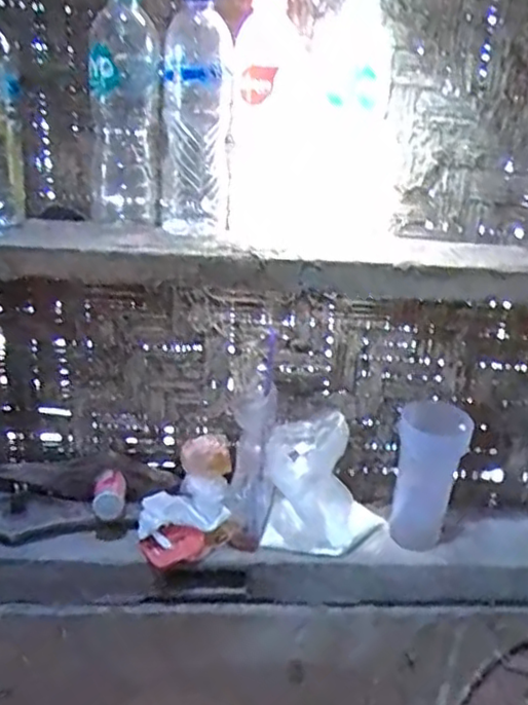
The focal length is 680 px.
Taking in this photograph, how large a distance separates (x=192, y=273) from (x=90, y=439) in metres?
0.284

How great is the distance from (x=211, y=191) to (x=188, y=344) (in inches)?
7.52

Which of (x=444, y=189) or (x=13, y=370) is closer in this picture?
(x=444, y=189)

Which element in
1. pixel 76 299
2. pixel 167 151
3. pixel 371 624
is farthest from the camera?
pixel 371 624

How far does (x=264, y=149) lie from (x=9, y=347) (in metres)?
0.364

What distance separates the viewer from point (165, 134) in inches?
24.87

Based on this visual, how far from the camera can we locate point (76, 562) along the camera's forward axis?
766 millimetres

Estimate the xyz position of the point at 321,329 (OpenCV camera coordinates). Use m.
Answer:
(0.065, -0.026, 0.770)

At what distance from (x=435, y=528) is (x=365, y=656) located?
0.182 m

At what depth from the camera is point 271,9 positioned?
596mm

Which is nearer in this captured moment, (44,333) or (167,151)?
(167,151)

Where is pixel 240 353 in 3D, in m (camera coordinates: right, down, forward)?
(-0.027, 0.000, 0.785)

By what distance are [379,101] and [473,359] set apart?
0.317 meters

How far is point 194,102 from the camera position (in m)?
0.603

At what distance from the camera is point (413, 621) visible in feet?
2.662

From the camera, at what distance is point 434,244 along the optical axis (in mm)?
686

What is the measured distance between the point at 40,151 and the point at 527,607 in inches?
28.98

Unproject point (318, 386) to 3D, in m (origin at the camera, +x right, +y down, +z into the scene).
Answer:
(0.065, 0.040, 0.802)

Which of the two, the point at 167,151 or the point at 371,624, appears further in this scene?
the point at 371,624

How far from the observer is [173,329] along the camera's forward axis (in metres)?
0.767

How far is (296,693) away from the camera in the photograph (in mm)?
852

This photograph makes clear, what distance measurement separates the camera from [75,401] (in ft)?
2.589

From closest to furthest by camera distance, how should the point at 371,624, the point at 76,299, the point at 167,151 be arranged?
the point at 167,151
the point at 76,299
the point at 371,624
